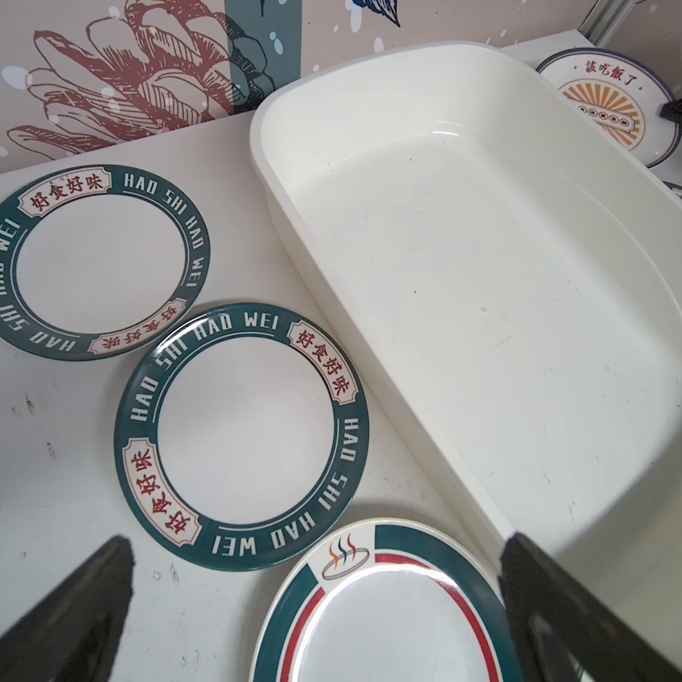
The bin at [511, 296] sits toward which compass direction, west or east, if this photo was taken with the camera level and looking south?
Answer:
west
Which half, top or bottom, does the bin at [511, 296] occupy after the frame is given a three-quarter turn clockwise?
Answer:
top
